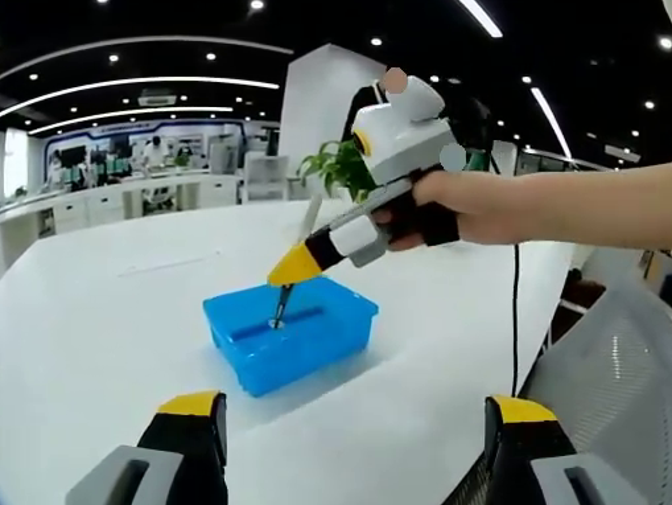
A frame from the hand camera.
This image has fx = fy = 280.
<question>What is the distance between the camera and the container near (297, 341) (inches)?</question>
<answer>about 9.4 inches</answer>
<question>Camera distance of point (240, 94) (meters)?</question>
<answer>about 4.478 meters</answer>
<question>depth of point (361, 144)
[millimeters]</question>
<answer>about 213 millimeters</answer>
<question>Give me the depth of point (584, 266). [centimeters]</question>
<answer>about 98.8 centimeters</answer>
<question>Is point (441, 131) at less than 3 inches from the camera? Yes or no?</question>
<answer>no</answer>
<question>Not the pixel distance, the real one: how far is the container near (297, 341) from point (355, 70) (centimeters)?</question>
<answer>about 343.3 centimeters</answer>
